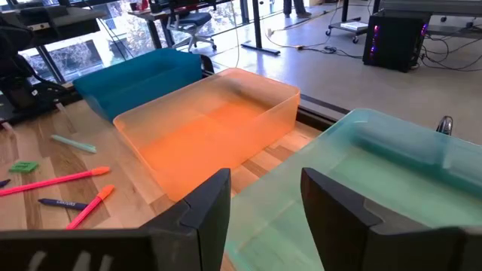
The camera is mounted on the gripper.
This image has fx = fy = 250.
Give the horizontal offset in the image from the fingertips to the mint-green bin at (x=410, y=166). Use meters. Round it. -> right by 0.20 m
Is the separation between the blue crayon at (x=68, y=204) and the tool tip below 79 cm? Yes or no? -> yes
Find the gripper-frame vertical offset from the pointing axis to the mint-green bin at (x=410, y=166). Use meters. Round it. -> down by 0.09 m
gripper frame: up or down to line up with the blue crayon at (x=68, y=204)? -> down
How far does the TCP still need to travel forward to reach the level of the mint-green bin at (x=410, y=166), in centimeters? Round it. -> 18 cm
